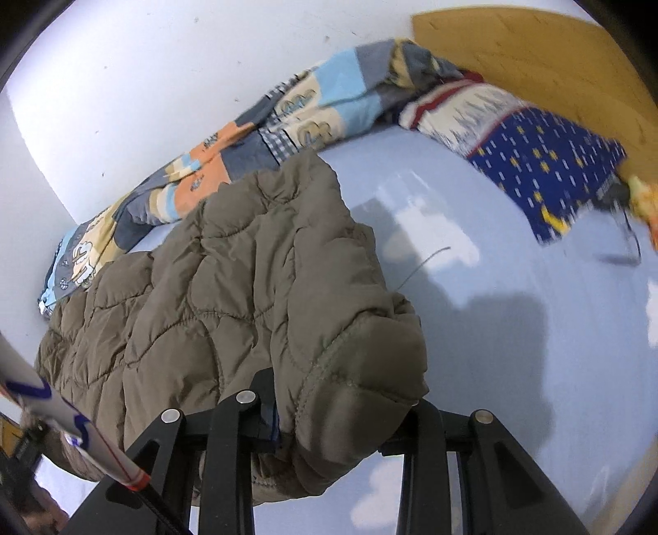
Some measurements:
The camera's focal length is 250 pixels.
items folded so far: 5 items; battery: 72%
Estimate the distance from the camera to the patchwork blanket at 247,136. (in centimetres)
59.4 centimetres
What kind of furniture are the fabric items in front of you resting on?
They are resting on a bed with a light blue sheet.
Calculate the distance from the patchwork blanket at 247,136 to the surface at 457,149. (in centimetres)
53.8 centimetres
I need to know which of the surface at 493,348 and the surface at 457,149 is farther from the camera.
the surface at 457,149
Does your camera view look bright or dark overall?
The view is bright, with soft shadows falling on the sheet.
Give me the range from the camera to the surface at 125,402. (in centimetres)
12.9 centimetres
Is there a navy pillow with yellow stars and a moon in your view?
Yes, there is.
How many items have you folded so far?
I have folded 5 items so far.
